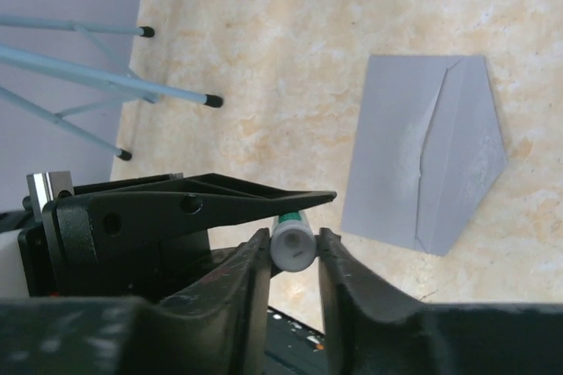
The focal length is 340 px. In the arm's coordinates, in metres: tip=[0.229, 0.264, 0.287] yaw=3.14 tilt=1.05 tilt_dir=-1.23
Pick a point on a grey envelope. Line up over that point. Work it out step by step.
Grey envelope: pixel (428, 164)
Where the gripper would land: (295, 235)
Gap right in the image ≈ 0.012 m
Gap up in the image ≈ 0.067 m
Image right, in the arm's axes = (cos(yaw), sin(yaw)) = (cos(3.14), sin(3.14)) = (-1.000, 0.002)
Image up, in the arm's axes = (-sin(yaw), cos(yaw)) = (-0.002, -1.000)
Move = gap right * image right + gap up * image up = 0.012 * (-1.000, 0.002) + 0.067 * (-0.002, -1.000) = (-0.012, -0.067) m
Goal = tip + move = (0.229, 0.264) + (-0.012, -0.067) = (0.217, 0.197) m
Distance to move = sqrt((-0.012)^2 + (-0.067)^2) = 0.068 m
Lined up to begin with (within 0.02 m)? 0.068 >= 0.02, so no
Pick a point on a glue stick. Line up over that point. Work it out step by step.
Glue stick: pixel (293, 239)
Where the gripper would land: (295, 235)
Gap right in the image ≈ 0.005 m
Gap up in the image ≈ -0.002 m
Image right, in the arm's axes = (cos(yaw), sin(yaw)) = (cos(3.14), sin(3.14)) = (-1.000, 0.002)
Image up, in the arm's axes = (-sin(yaw), cos(yaw)) = (-0.002, -1.000)
Move = gap right * image right + gap up * image up = 0.005 * (-1.000, 0.002) + (-0.002) * (-0.002, -1.000) = (-0.005, 0.002) m
Goal = tip + move = (0.229, 0.264) + (-0.005, 0.002) = (0.224, 0.266) m
Distance to move = sqrt((-0.005)^2 + 0.002^2) = 0.005 m
Lined up to begin with (within 0.02 m)? 0.005 < 0.02, so yes
